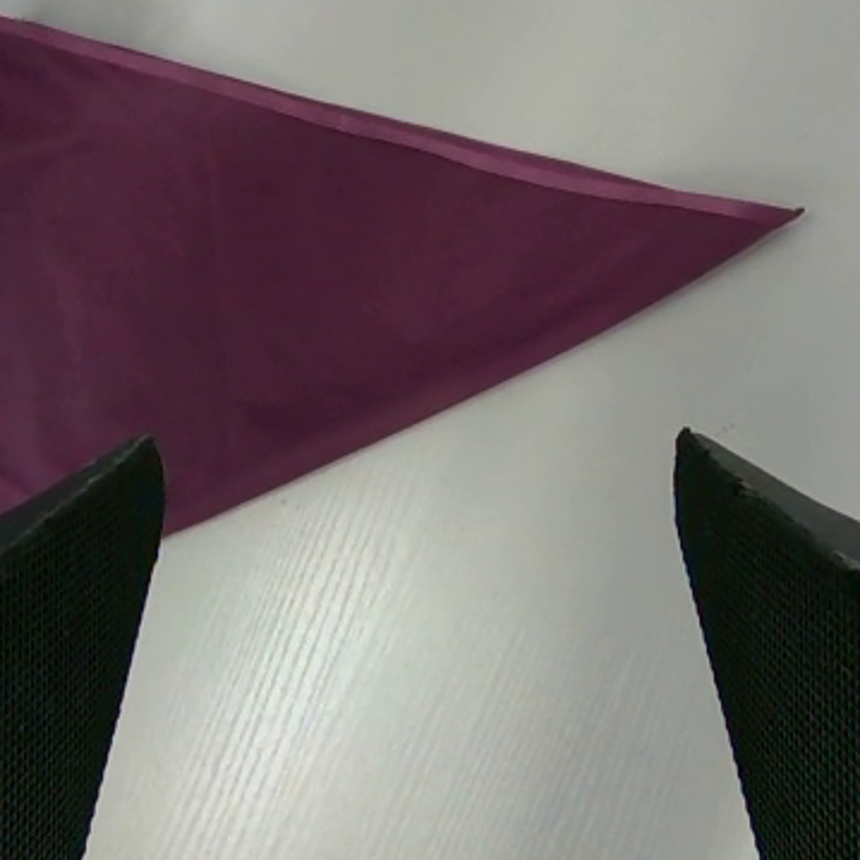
What's the lateral misalignment of the cloth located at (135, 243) relative to the jaws? Roughly is fine. Left 6 inches.
remaining TCP advance to the cloth? Roughly is fine. 11 inches.
